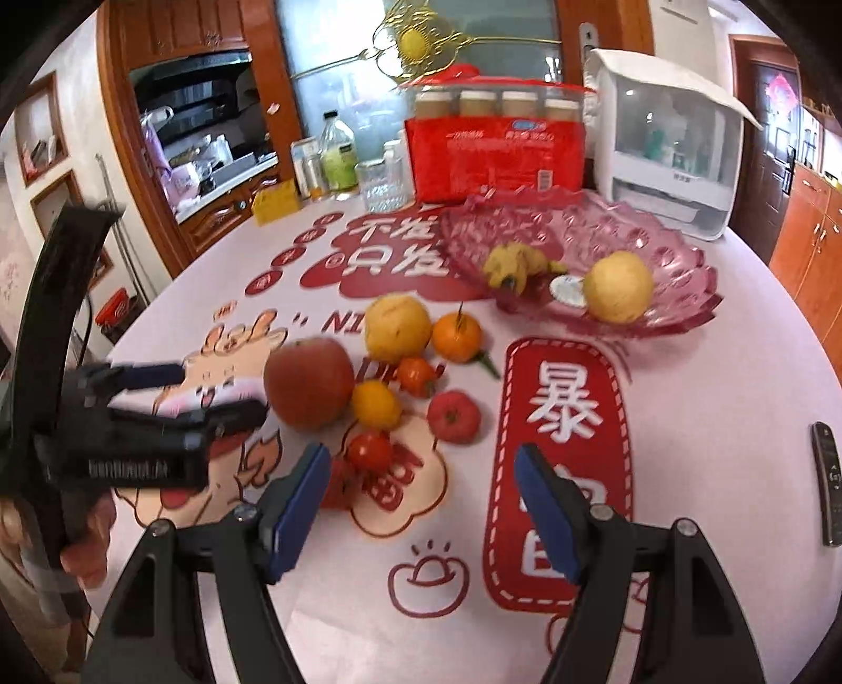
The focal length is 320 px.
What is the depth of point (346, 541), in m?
0.17
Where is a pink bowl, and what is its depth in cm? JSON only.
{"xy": [577, 229], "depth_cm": 33.6}
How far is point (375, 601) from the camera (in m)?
0.14
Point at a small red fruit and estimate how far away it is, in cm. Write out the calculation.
Location: (454, 419)
Opposite edges: (427, 411), (480, 421)
Size in the image = √((480 − 427)² + (421 − 411)²) = 54 px
Physical size ≈ 3.3 cm
Depth = focal length × physical size ÷ size in the image = 320 × 3.3 ÷ 54 = 19.6 cm
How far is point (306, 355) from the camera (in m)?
0.20
